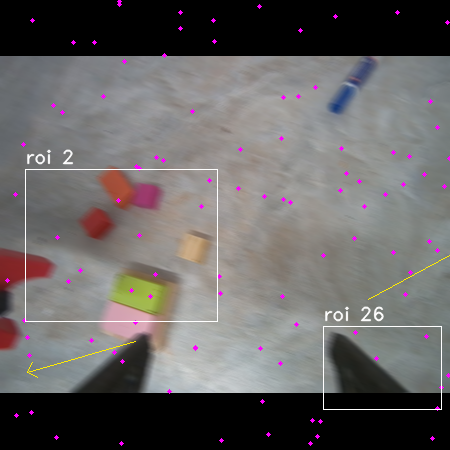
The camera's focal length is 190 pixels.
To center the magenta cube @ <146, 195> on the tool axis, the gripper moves 5 in to the left and 1 in up.
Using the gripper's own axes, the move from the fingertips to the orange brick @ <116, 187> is 7 in to the left, 1 in up and 9 in forward.
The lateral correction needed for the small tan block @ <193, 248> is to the left.
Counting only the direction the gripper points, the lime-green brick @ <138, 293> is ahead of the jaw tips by 4 in.
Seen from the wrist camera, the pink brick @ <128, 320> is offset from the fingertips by 5 in to the left.
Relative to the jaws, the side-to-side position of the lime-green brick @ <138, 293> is 5 in to the left.
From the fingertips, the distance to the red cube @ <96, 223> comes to 11 in.
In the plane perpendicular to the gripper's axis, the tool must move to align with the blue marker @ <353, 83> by 6 in to the right and 6 in up.
